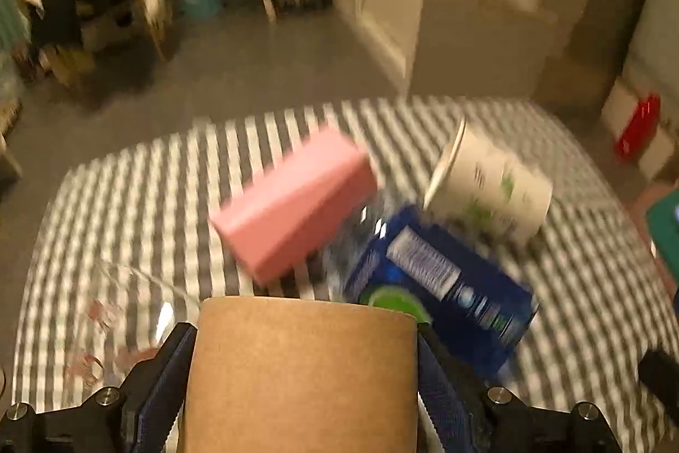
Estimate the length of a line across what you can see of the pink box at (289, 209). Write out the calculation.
Physical size ≈ 9.6 cm
Endpoints: (233, 253), (365, 152)
Size in pixels = √((365 - 233)² + (253 - 152)²) = 166 px
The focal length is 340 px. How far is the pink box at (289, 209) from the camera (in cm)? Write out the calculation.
Depth = focal length × physical size / size in pixels = 340 × 9.6 / 166 = 19.7 cm
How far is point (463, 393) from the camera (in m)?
0.077
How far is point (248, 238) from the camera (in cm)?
18.6
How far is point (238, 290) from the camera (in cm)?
21.7
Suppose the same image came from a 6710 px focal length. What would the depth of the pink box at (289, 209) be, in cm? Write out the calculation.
Depth = focal length × physical size / size in pixels = 6710 × 9.6 / 166 = 388.0 cm
